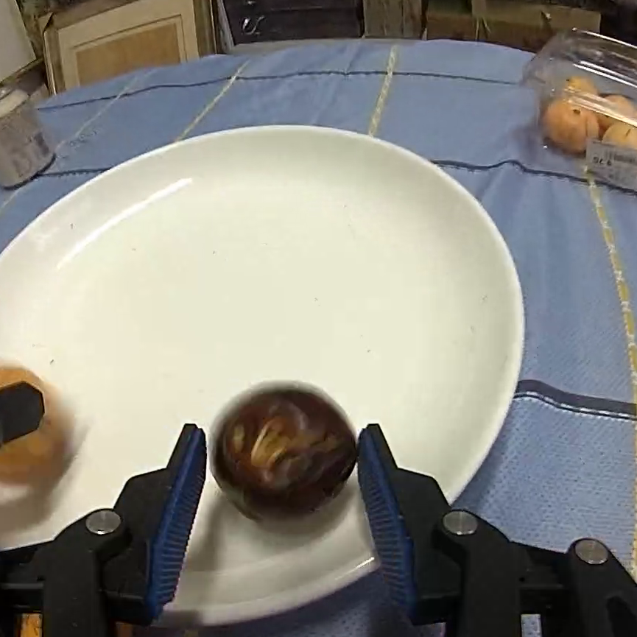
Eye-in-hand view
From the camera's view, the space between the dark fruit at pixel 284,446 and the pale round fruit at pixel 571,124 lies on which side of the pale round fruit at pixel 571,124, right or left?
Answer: Left
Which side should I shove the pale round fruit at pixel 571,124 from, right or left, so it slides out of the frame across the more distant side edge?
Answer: Right
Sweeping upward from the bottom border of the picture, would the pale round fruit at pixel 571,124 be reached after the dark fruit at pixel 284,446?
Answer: Yes
